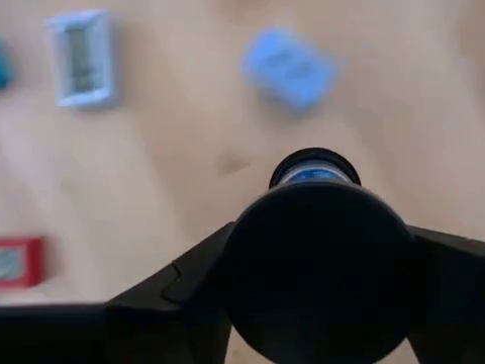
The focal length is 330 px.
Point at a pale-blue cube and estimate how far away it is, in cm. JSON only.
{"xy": [291, 66], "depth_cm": 23.5}
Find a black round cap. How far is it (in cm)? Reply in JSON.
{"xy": [313, 252], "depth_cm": 7.5}
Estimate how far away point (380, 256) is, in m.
0.075
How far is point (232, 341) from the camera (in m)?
0.244
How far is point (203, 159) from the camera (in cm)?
24.3
